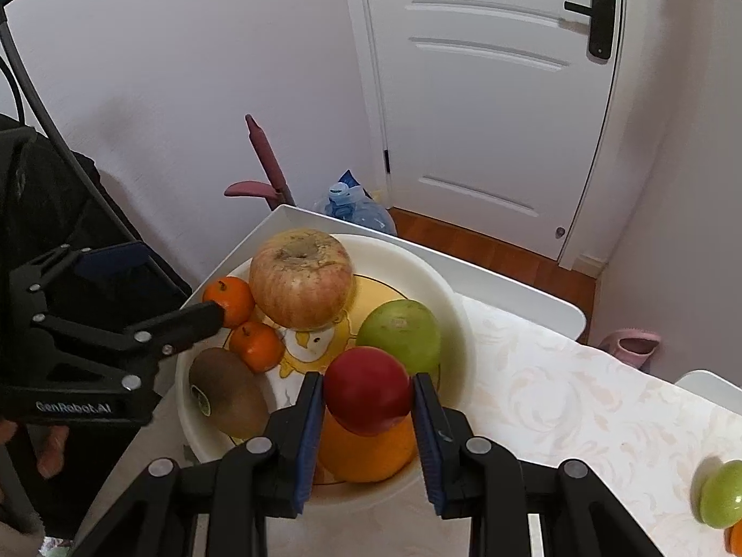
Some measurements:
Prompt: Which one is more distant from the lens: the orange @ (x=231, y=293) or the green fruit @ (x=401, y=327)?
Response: The orange is further.

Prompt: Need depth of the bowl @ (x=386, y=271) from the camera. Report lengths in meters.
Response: I'd estimate 0.249 m.

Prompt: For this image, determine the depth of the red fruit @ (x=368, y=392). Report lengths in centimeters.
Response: It's 10.5 cm away.

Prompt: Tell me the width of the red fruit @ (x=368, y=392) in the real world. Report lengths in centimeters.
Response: Approximately 3.0 cm.

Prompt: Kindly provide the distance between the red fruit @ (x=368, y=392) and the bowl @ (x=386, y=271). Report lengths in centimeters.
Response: About 15.3 cm, straight-line.

